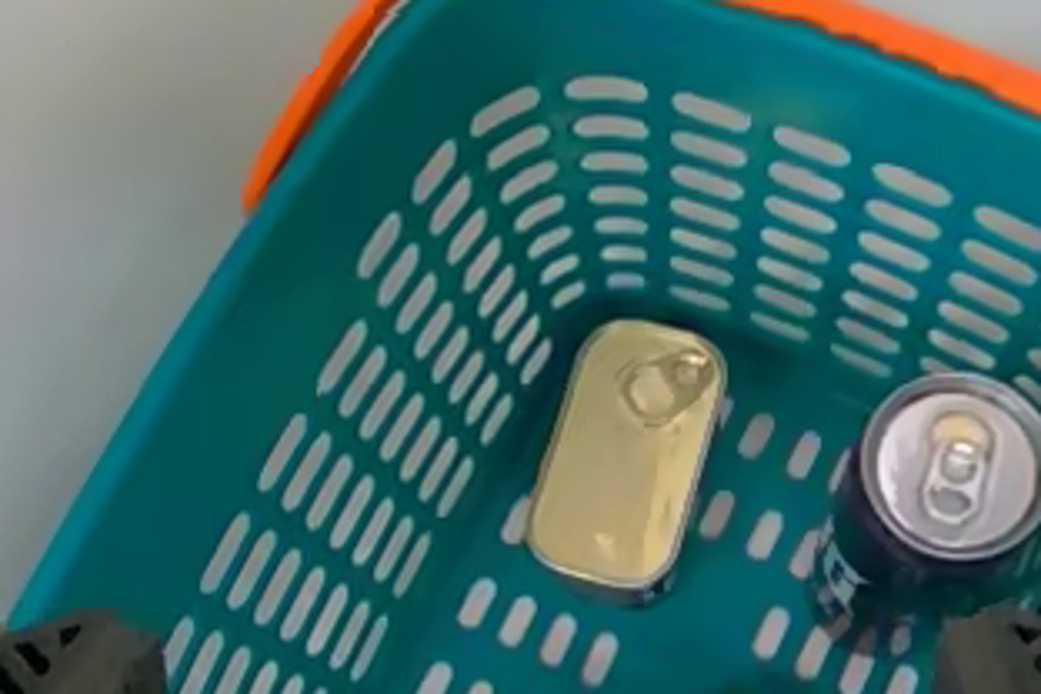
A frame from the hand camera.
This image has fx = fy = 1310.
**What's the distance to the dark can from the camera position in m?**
0.363 m

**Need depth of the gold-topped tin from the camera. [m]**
0.475 m

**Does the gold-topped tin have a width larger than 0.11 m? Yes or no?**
no

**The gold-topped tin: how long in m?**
0.102 m

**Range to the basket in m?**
0.315 m

